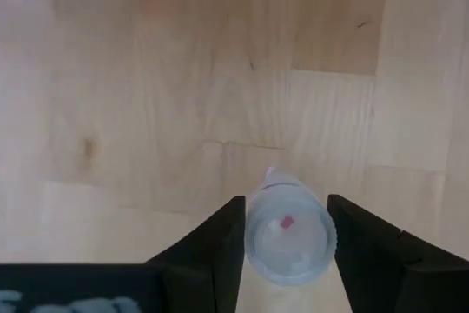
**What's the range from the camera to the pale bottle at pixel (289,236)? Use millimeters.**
93

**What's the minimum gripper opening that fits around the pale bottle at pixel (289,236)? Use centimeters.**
3.3

